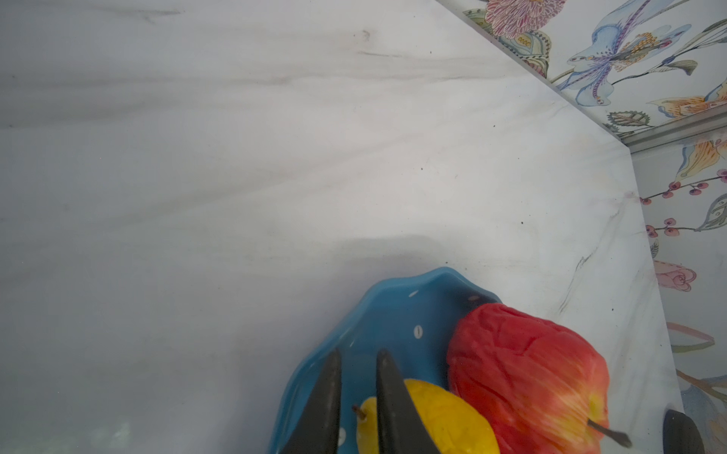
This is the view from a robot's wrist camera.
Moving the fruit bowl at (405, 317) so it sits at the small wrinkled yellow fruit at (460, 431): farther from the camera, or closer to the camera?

Closer

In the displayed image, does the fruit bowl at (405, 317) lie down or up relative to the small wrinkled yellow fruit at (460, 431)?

Up

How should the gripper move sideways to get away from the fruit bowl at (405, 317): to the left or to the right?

Left

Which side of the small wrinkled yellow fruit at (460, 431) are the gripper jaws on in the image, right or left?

Left

